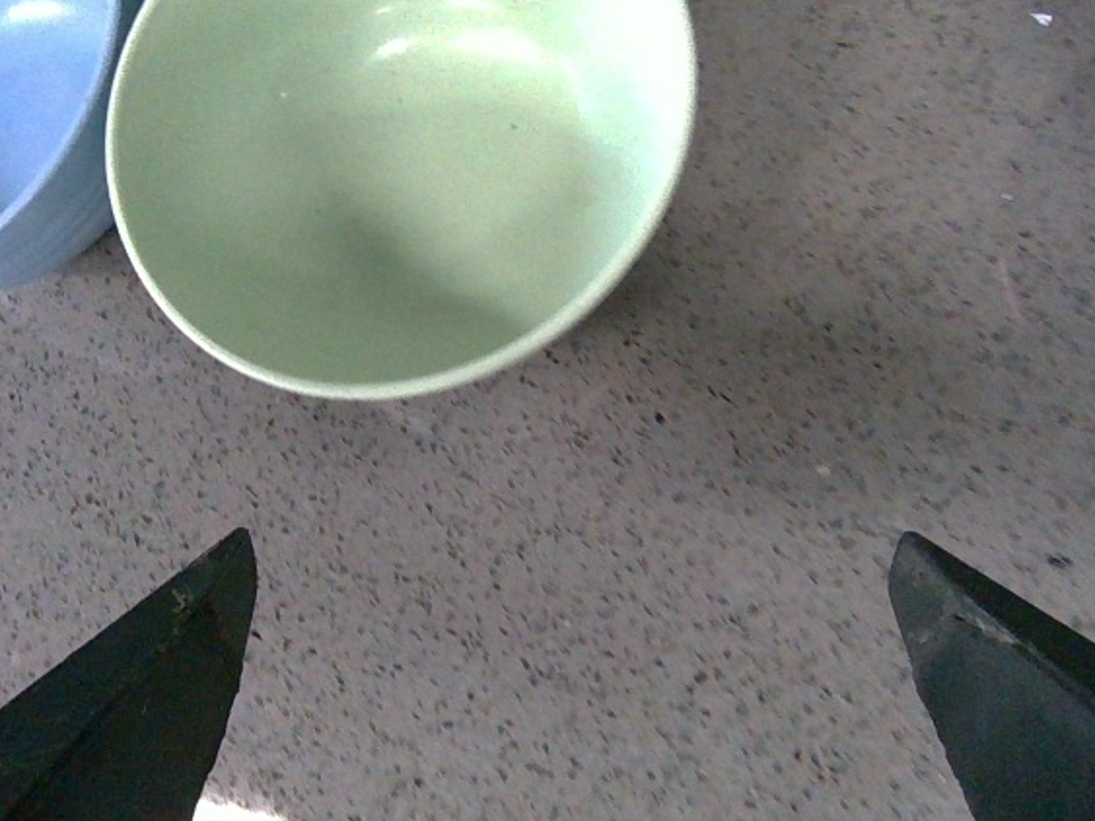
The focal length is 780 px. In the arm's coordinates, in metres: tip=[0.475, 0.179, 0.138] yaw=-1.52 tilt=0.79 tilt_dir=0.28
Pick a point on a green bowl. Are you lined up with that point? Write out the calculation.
Green bowl: pixel (399, 127)
Where the gripper would land if it went straight down: (608, 558)
Gap right in the picture ≈ -0.057 m
Gap up in the picture ≈ 0.121 m
Picture right, in the arm's axes = (cos(yaw), sin(yaw)) = (cos(-1.52), sin(-1.52)) = (0.051, -0.999)
Picture up, in the arm's axes = (-sin(yaw), cos(yaw)) = (0.999, 0.051)
Move = gap right * picture right + gap up * picture up = -0.057 * (0.051, -0.999) + 0.121 * (0.999, 0.051) = (0.118, 0.063) m
Target = tip + move = (0.475, 0.179) + (0.118, 0.063) = (0.593, 0.242) m
Length of the move = sqrt(0.118^2 + 0.063^2) = 0.134 m
Lined up (within 0.02 m)? 0.134 >= 0.02, so no
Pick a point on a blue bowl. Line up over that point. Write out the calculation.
Blue bowl: pixel (6, 0)
Where the gripper would land if it went straight down: (608, 558)
Gap right in the picture ≈ -0.192 m
Gap up in the picture ≈ 0.176 m
Picture right, in the arm's axes = (cos(yaw), sin(yaw)) = (cos(-1.52), sin(-1.52)) = (0.051, -0.999)
Picture up, in the arm's axes = (-sin(yaw), cos(yaw)) = (0.999, 0.051)
Move = gap right * picture right + gap up * picture up = -0.192 * (0.051, -0.999) + 0.176 * (0.999, 0.051) = (0.166, 0.201) m
Target = tip + move = (0.475, 0.179) + (0.166, 0.201) = (0.641, 0.380) m
Length of the move = sqrt(0.166^2 + 0.201^2) = 0.261 m
Lined up before the move (within 0.02 m)? 0.261 >= 0.02, so no
